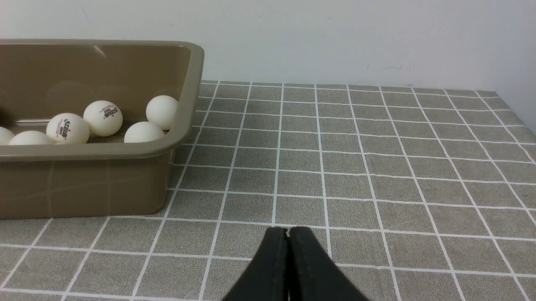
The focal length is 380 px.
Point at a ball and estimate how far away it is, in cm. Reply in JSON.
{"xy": [103, 116], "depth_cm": 41.6}
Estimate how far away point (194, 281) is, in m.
0.285
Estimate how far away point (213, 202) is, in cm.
35.5
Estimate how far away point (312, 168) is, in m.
0.403
